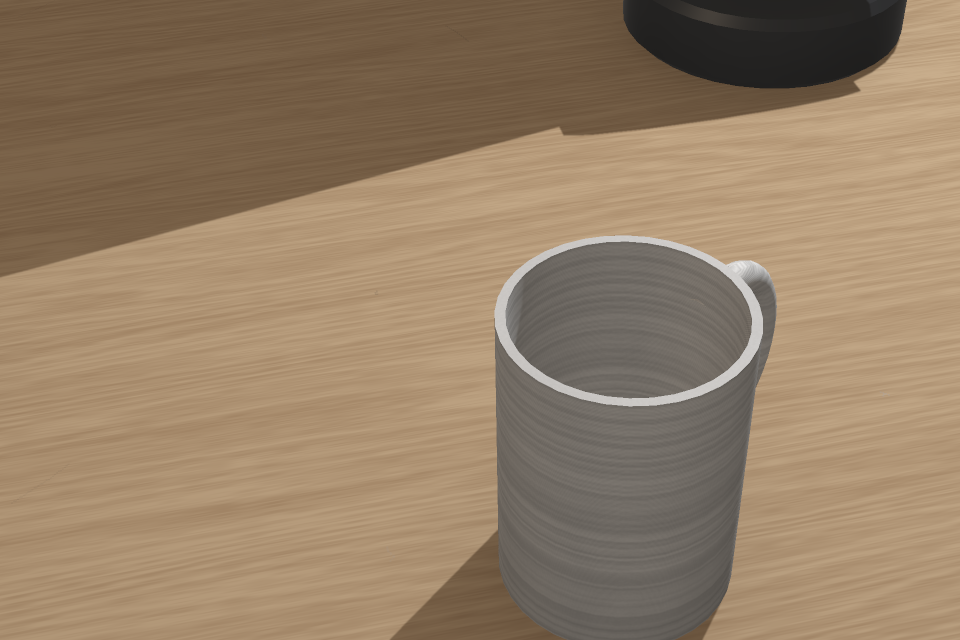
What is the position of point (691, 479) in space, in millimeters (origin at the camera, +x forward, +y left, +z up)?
(406, -57, -43)

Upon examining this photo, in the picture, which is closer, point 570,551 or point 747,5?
point 570,551

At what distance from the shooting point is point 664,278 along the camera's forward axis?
0.443m

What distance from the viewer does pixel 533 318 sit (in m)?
0.441

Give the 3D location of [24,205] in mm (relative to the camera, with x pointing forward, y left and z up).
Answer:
(628, 189, 48)

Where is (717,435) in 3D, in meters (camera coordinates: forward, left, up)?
(0.401, -0.063, -0.031)

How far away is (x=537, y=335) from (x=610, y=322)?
2.5cm

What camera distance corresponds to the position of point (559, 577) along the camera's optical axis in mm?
434

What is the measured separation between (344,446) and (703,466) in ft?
0.500

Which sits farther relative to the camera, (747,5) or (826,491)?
(747,5)

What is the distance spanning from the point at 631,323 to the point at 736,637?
9.8cm

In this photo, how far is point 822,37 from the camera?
2.194 ft

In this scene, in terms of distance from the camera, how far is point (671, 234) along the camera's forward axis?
1.982 ft

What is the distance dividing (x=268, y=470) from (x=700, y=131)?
26.4 cm

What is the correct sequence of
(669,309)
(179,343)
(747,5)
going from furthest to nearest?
1. (747,5)
2. (179,343)
3. (669,309)

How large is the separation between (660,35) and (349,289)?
0.212 meters

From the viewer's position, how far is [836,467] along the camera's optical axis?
50.3cm

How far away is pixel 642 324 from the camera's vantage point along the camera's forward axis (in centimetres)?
45.6

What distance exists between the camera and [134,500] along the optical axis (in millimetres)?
497

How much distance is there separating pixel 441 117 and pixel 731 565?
286 mm

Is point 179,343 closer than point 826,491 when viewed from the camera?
No

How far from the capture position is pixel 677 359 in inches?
18.07

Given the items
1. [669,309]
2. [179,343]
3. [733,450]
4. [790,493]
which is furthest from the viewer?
[179,343]
